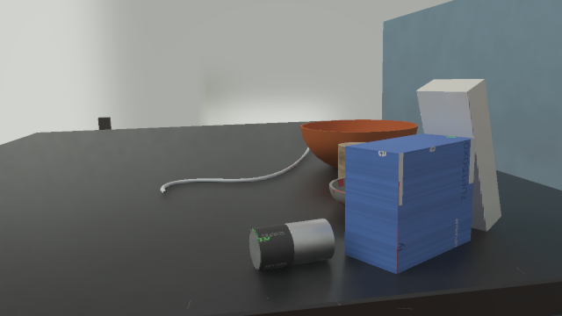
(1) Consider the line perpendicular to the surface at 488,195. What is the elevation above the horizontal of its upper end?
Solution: 0 degrees.
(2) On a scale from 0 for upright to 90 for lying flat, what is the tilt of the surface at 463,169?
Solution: 0 degrees.
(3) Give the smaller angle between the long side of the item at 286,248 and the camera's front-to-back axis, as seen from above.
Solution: 70 degrees.
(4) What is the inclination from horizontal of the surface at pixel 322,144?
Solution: 67 degrees.
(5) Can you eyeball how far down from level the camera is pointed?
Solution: 10 degrees.
